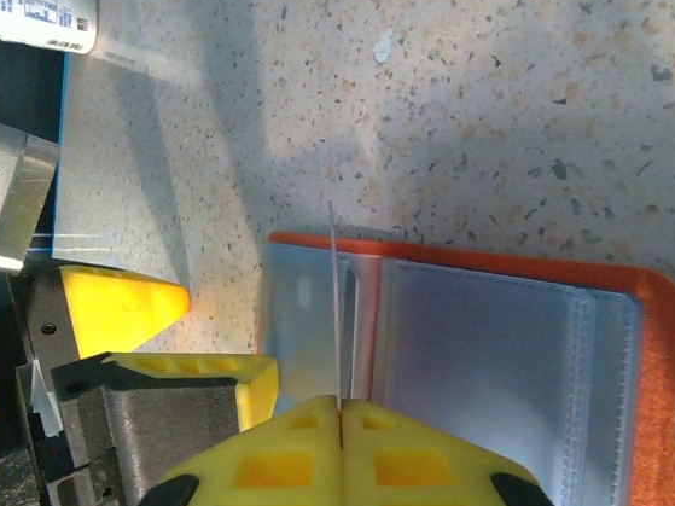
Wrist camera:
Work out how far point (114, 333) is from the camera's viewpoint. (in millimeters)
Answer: About 234 millimeters
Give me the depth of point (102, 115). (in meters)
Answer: About 0.39 meters
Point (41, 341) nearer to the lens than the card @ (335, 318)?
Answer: No
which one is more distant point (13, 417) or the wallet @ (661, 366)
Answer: Point (13, 417)
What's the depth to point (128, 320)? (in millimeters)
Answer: About 237 millimeters
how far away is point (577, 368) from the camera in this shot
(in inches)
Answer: About 4 inches
